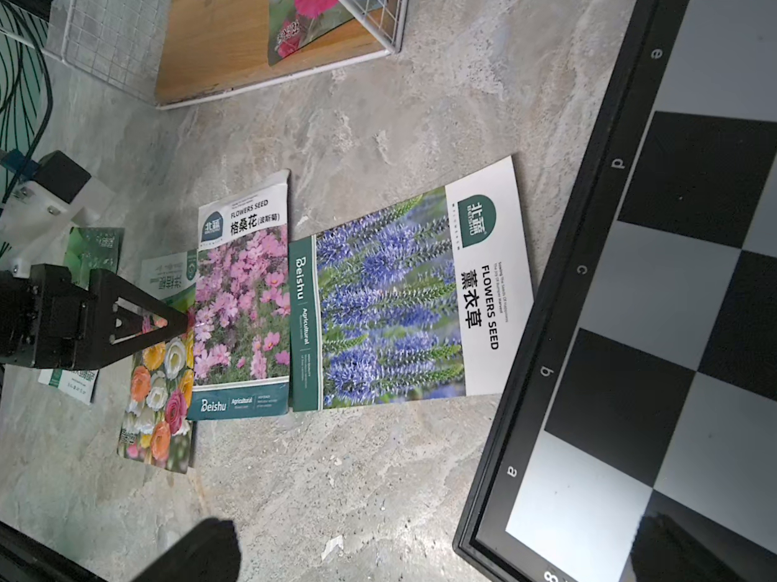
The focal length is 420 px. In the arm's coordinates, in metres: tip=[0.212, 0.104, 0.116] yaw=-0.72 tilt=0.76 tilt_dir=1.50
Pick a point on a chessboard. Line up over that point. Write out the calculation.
Chessboard: pixel (762, 377)
Where the gripper would land: (528, 463)
Gap right in the picture ≈ 0.074 m
Gap up in the picture ≈ 0.033 m
Picture right, in the arm's axes = (cos(yaw), sin(yaw)) = (cos(-0.72), sin(-0.72)) = (0.752, -0.659)
Picture up, in the arm's axes = (-sin(yaw), cos(yaw)) = (0.659, 0.752)
Move = gap right × picture right + gap up × picture up = 0.074 × (0.752, -0.659) + 0.033 × (0.659, 0.752) = (0.077, -0.024) m
New position = tip + move = (0.212, 0.104) + (0.077, -0.024) = (0.289, 0.080) m
Distance to move = √(0.077² + (-0.024)²) = 0.081 m
Already lined up (within 0.02 m)? 0.081 ≥ 0.02, so no
